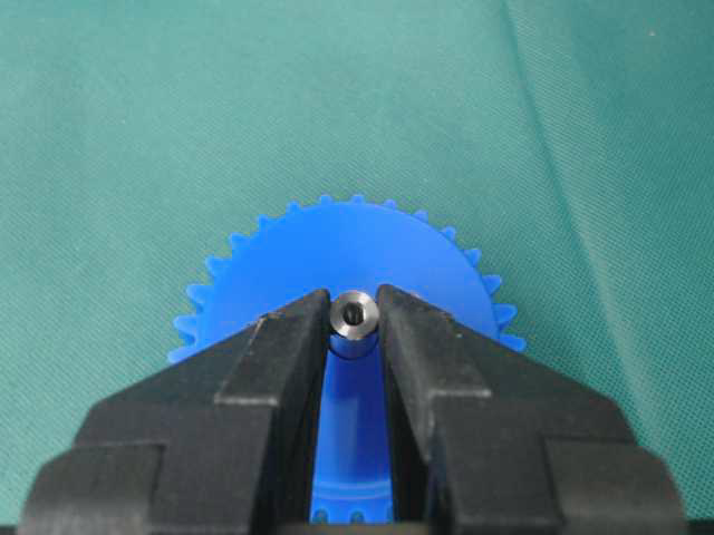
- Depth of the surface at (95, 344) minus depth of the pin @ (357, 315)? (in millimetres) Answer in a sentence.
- That's about 36 millimeters.
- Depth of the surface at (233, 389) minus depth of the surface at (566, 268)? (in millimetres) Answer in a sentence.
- That's about -125 millimeters.
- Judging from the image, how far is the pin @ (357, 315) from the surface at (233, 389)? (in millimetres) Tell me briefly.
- Roughly 76 millimeters.
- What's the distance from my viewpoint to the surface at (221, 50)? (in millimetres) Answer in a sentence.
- I'd estimate 239 millimeters.
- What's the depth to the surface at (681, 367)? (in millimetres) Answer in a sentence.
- It's roughly 210 millimeters from the lens.
